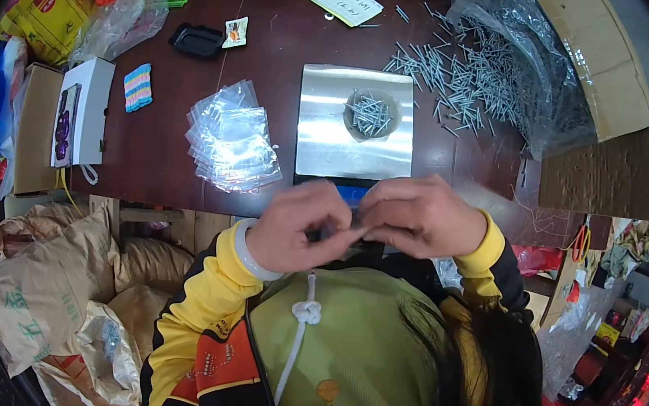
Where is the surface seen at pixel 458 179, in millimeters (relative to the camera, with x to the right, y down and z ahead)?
(227, -42, 376)

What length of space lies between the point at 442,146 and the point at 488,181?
11.6 centimetres

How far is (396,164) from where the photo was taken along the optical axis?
33.3 cm

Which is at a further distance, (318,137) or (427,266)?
(318,137)

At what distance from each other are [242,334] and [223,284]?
0.184 feet

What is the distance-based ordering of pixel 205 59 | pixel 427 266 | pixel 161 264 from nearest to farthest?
pixel 205 59 → pixel 427 266 → pixel 161 264

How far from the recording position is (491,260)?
0.677 feet

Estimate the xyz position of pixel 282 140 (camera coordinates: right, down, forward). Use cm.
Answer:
(-6.3, -9.3, 35.9)

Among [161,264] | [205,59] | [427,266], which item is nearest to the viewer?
[205,59]

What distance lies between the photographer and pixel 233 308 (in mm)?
263

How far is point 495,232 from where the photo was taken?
0.681ft

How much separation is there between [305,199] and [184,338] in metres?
0.239

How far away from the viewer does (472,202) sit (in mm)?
382

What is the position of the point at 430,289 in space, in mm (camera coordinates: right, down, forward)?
(214, 173, 443)

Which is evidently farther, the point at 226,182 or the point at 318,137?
the point at 318,137

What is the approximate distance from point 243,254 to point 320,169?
0.156 m

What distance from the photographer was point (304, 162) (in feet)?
1.070

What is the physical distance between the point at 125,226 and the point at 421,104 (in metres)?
0.978

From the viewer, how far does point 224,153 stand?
1.163 feet

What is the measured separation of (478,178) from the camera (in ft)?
1.235

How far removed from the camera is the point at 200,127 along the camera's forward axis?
1.152 ft

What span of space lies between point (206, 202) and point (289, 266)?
231mm
